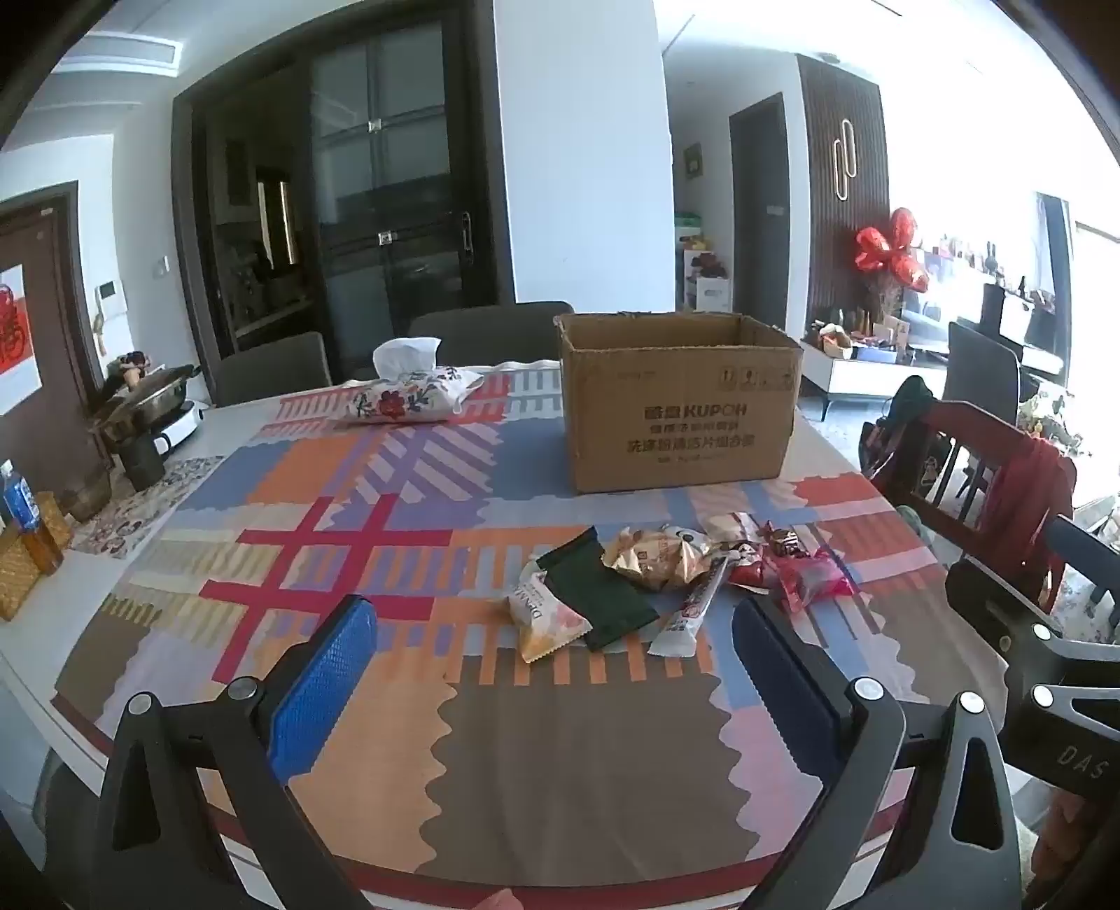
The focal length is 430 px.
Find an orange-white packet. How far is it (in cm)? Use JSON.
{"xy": [543, 617], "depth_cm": 27.7}
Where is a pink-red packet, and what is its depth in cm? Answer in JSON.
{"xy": [813, 582], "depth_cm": 27.6}
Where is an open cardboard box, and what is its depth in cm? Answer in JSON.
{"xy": [680, 407], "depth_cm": 38.0}
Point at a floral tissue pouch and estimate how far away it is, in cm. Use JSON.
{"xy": [414, 396], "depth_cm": 59.4}
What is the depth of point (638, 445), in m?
0.404
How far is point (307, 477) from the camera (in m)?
0.510
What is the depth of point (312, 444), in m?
0.595
